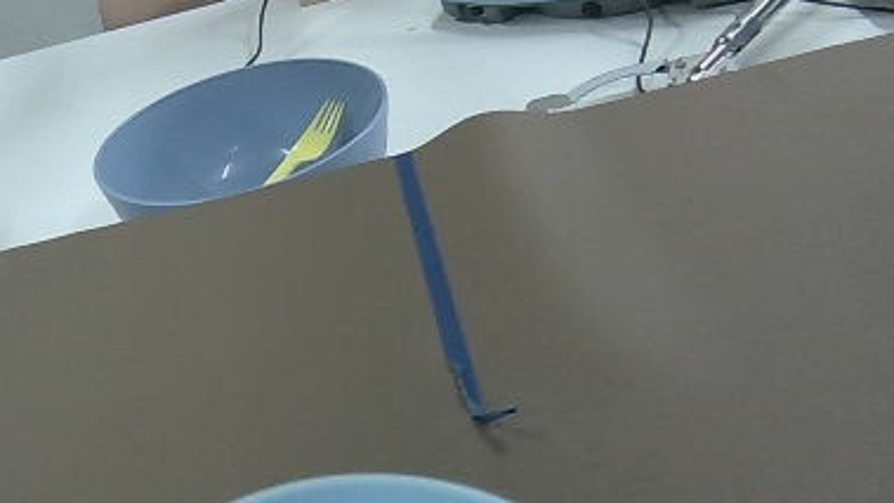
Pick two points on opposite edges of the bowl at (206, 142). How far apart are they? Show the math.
Actual size: about 19.5 cm
Opposite edges: (95, 167), (385, 94)
Size in pixels = sqrt((385 - 95)^2 + (167 - 94)^2) = 299 px
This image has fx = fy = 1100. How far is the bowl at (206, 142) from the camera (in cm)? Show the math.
Depth = focal length * actual size / size in pixels = 1100 * 19.5 / 299 = 71.7 cm
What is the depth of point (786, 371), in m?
0.396
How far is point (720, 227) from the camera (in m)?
0.477
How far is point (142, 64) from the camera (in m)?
1.122
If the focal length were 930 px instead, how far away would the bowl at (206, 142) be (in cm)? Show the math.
Depth = focal length * actual size / size in pixels = 930 * 19.5 / 299 = 60.7 cm
